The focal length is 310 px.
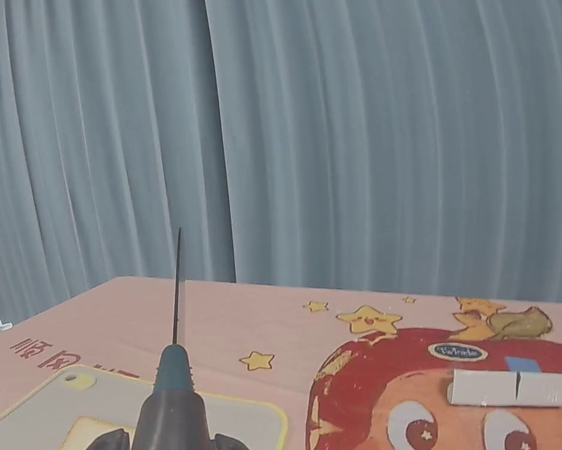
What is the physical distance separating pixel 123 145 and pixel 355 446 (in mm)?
1242

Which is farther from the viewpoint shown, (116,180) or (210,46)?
(116,180)

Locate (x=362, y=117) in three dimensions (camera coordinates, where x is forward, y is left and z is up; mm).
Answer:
(893, -233, 297)

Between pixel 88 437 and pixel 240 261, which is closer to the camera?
pixel 88 437

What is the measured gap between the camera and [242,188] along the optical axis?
1.00 m

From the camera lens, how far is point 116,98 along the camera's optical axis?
1085mm

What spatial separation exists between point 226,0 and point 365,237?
0.84m

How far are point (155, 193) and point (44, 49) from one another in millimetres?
976

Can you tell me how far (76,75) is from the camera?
1.10m

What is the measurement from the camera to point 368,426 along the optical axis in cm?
21.8

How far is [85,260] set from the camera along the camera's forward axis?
132.7 cm

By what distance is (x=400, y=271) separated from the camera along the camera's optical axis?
951 mm

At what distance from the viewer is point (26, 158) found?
1317 mm

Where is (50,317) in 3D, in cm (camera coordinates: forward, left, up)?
(40.7, 37.8, -14.9)

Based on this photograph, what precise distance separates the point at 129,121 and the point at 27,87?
2.517ft

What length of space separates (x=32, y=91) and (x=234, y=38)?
1.13 meters

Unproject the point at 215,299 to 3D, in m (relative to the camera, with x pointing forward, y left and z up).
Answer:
(0.485, 0.102, -0.118)

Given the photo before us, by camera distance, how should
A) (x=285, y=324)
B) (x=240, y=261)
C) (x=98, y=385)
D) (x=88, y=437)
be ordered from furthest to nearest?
(x=240, y=261), (x=285, y=324), (x=98, y=385), (x=88, y=437)

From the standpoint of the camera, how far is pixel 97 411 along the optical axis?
8.24 inches

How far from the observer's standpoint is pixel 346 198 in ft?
3.16

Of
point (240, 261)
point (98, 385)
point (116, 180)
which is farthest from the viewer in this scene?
point (116, 180)

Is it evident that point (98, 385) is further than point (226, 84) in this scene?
No

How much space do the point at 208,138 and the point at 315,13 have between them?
1.661 ft
